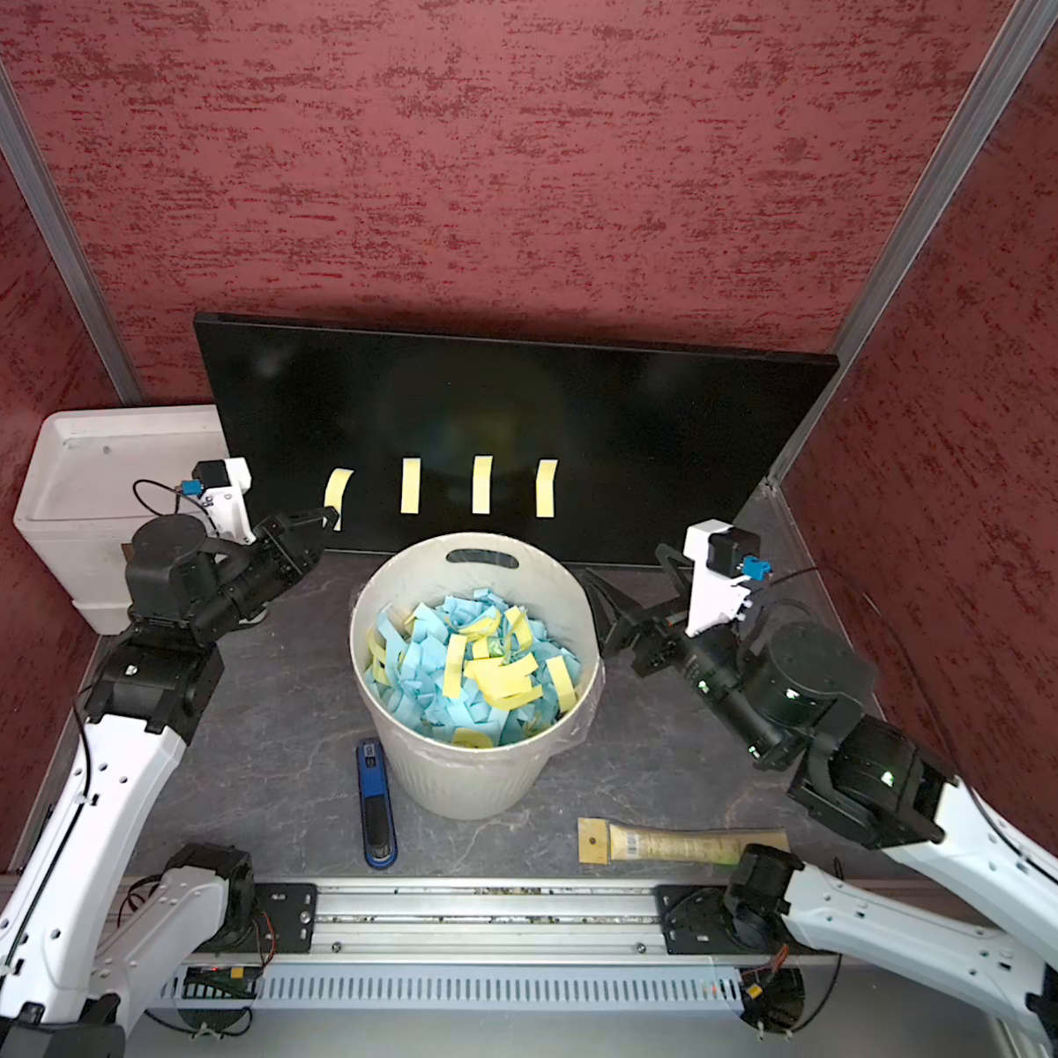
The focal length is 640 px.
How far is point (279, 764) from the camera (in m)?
0.873
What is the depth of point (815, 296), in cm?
99.6
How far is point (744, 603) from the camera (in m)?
0.501
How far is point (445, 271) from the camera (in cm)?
95.3
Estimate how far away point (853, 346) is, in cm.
103.0
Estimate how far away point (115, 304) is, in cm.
100.8
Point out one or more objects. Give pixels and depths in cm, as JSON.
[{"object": "blue black utility knife", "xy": [373, 778], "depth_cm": 83.0}]
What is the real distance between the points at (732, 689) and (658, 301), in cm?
69.4
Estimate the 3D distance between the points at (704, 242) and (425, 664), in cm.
72.1
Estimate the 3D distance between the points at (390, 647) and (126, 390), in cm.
69.7
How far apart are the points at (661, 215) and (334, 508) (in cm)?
62.9
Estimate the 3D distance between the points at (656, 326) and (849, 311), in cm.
29.7
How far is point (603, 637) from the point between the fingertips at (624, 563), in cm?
8.5
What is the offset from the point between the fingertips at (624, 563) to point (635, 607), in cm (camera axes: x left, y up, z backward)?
1.5, -3.1, 8.5
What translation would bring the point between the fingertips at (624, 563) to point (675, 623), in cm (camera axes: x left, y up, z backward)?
-1.5, -4.3, 9.3
